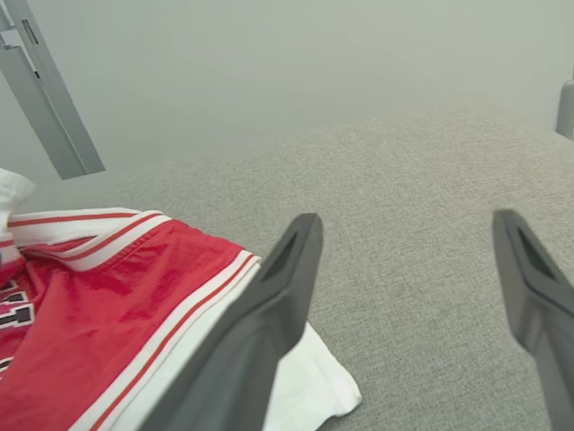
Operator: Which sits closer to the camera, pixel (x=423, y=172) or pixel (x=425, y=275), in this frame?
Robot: pixel (x=425, y=275)
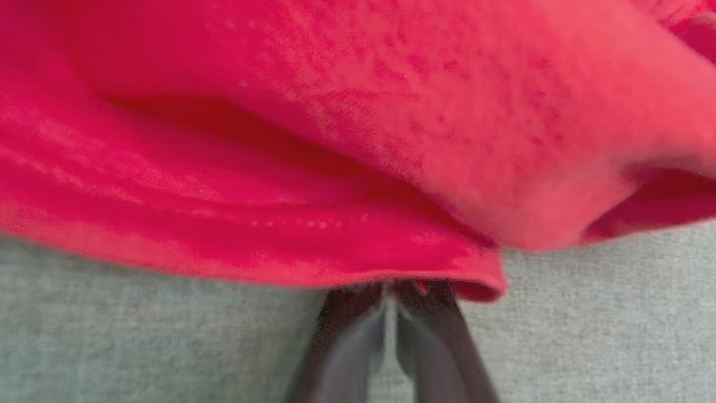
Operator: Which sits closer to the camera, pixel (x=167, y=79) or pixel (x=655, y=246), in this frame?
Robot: pixel (x=167, y=79)
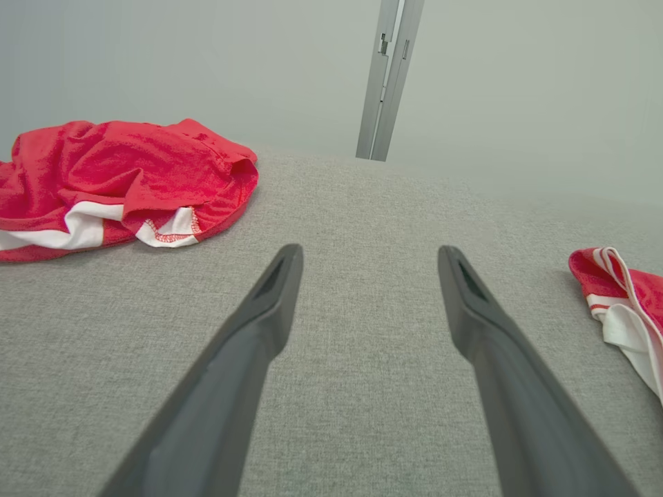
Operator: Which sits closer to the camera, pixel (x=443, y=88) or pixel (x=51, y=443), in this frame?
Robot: pixel (x=51, y=443)
